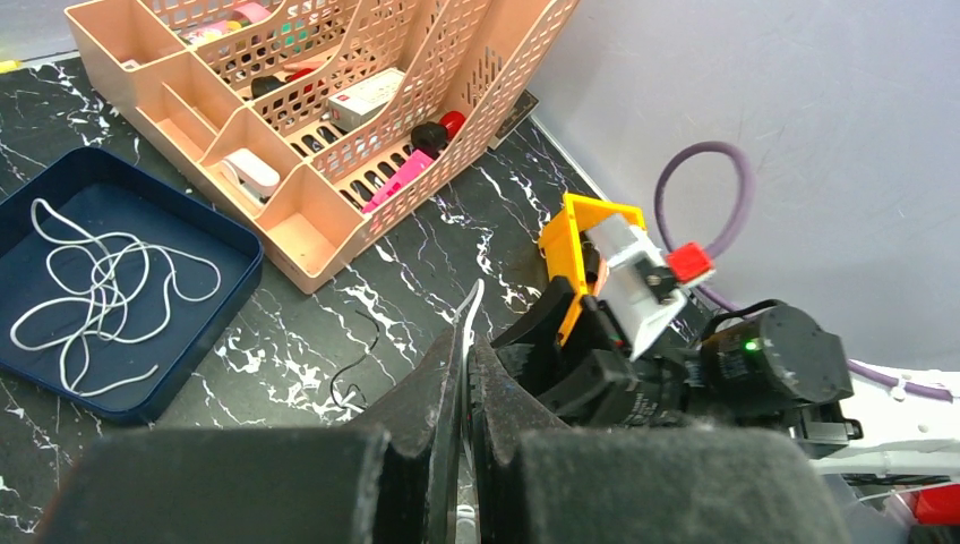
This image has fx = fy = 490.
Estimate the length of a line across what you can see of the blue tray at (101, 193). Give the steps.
Real size ≈ 19.3 cm
Edges: (50, 389), (162, 182)
Size in the image = √((162 − 50)² + (389 − 182)²) = 235 px
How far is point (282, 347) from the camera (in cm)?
47.2
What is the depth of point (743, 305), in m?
0.730
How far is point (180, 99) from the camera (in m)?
0.473
